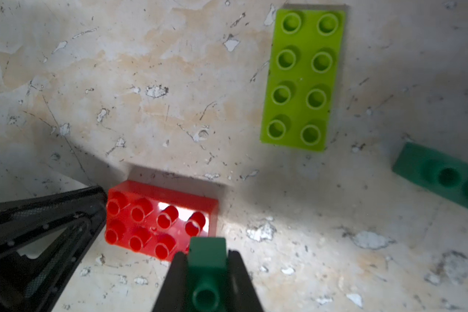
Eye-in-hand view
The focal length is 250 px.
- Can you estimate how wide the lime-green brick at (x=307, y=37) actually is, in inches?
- 1.2 inches or so.
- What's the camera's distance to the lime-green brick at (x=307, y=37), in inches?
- Maybe 4.7 inches.
